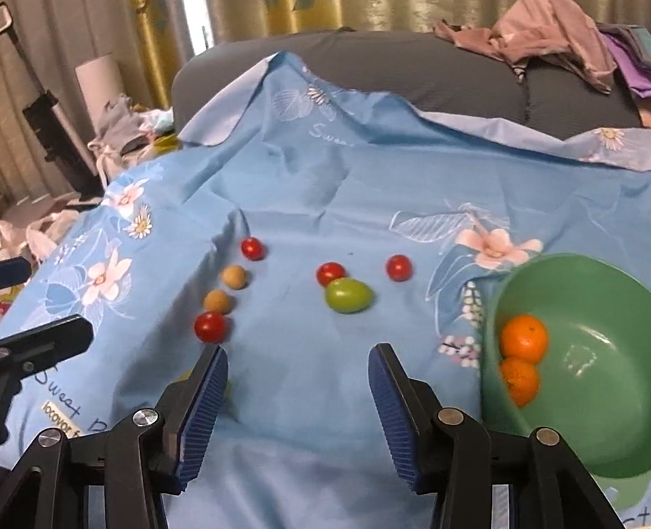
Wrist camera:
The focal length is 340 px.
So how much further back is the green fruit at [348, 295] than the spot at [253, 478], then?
My estimate is 123mm.
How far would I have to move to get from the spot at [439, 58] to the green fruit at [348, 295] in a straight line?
I'd say 517mm.
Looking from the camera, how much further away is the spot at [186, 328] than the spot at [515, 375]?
92mm.
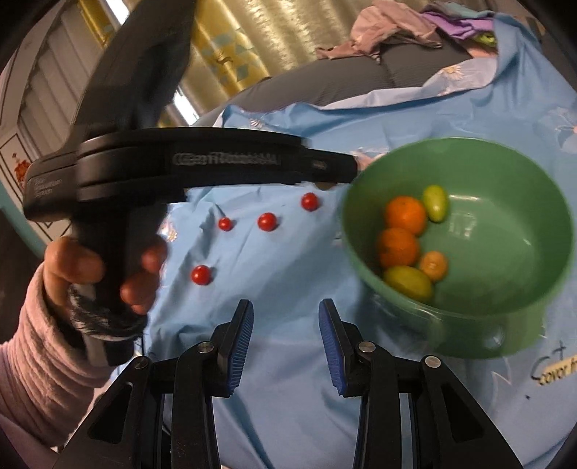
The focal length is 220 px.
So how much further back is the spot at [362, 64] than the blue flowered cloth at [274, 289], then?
My estimate is 206mm.
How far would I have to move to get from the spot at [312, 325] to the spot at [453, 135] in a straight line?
I'd say 403mm.
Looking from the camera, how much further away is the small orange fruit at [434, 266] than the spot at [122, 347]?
62mm.
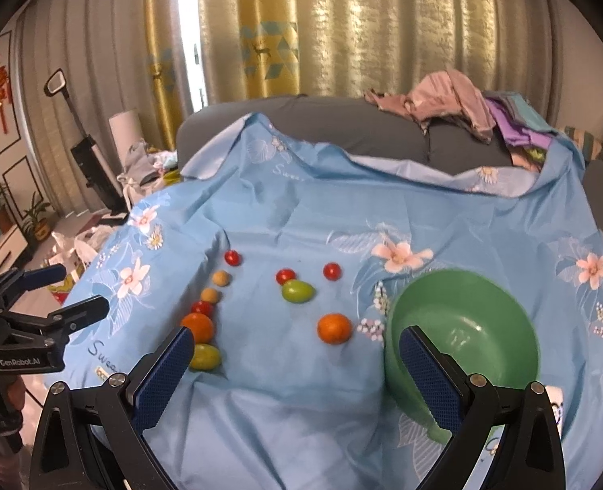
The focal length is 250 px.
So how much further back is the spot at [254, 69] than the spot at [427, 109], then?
My estimate is 347mm.
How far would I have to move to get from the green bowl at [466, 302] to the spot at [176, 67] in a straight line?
I'd say 1287mm.
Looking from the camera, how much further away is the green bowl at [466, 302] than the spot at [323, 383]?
40mm.
